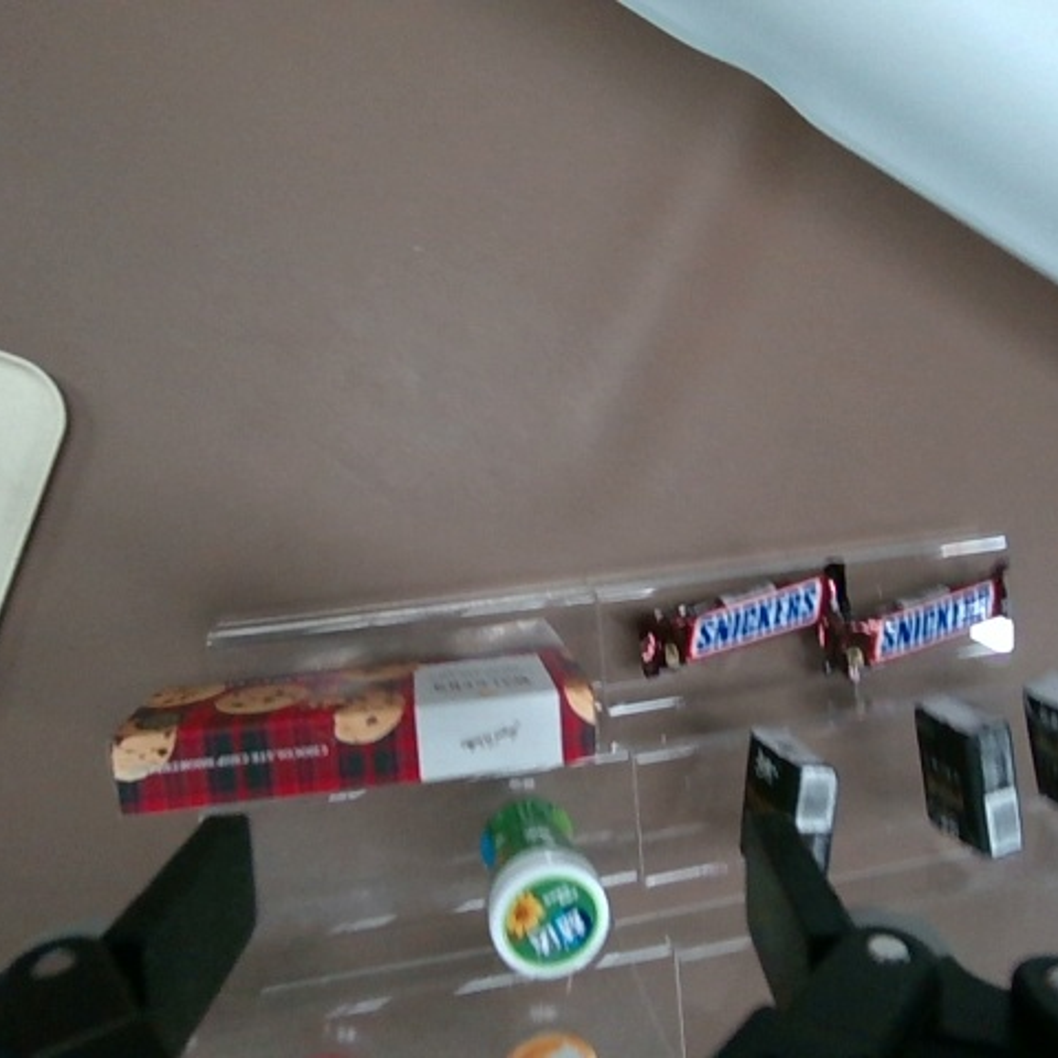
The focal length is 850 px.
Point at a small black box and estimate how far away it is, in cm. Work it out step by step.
Pixel: (964, 743)
Endpoints: (959, 700), (979, 849)
Apparent size = sqrt((979 - 959)^2 + (849 - 700)^2) = 150 px
Actual size ≈ 8.0 cm
Depth = focal length * actual size / apparent size = 850 * 8.0 / 150 = 45.3 cm
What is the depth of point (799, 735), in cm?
58.0
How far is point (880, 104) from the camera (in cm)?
51.0
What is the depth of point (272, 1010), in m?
0.52
